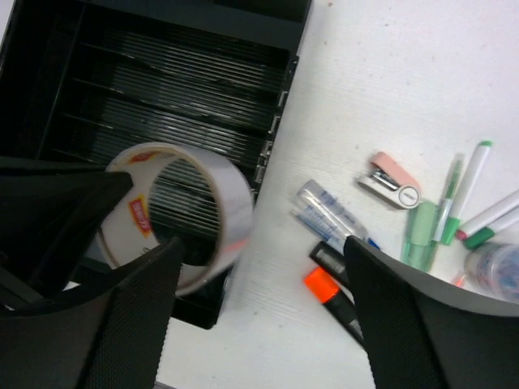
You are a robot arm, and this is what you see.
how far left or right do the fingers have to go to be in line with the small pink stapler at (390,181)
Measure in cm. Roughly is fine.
Approximately 13 cm right.
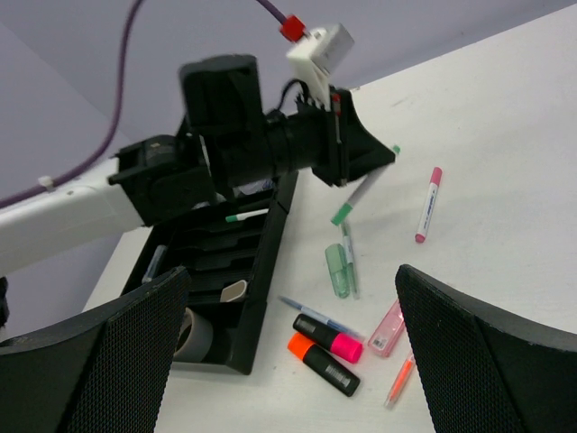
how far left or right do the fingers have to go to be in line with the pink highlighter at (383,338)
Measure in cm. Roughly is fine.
Approximately 10 cm right.
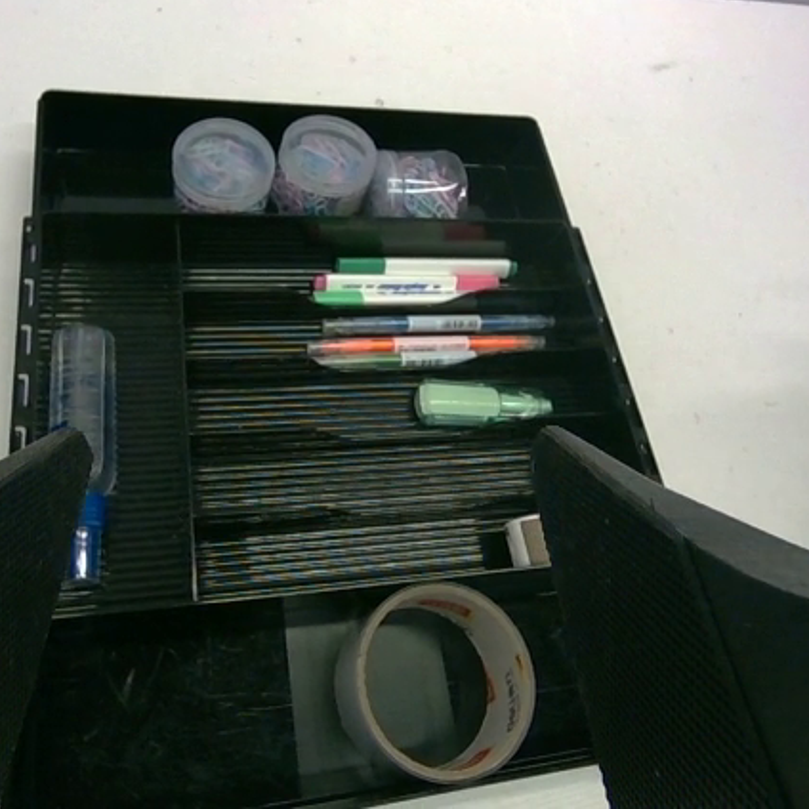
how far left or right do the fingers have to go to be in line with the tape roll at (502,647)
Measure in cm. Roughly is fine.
Approximately 9 cm right.
